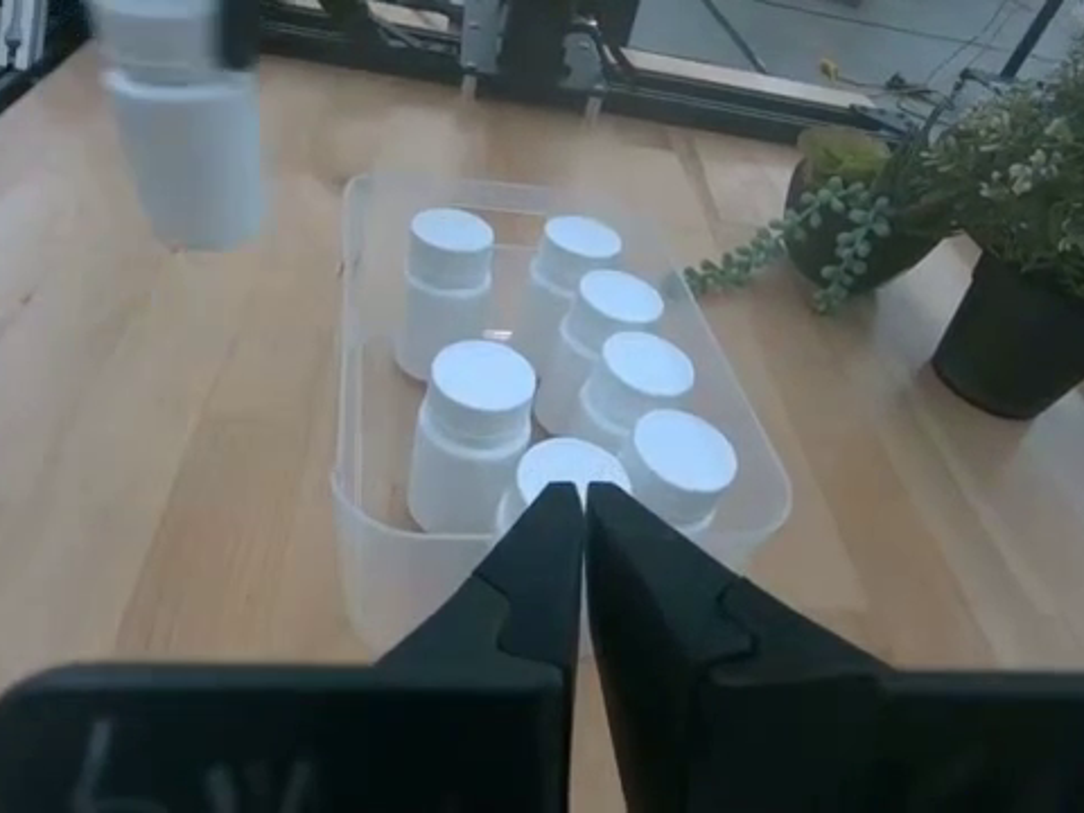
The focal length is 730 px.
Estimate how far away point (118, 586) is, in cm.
24.3
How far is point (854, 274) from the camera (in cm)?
44.1
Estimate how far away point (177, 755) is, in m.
0.036
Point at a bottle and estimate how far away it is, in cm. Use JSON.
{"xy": [450, 240], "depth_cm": 30.4}
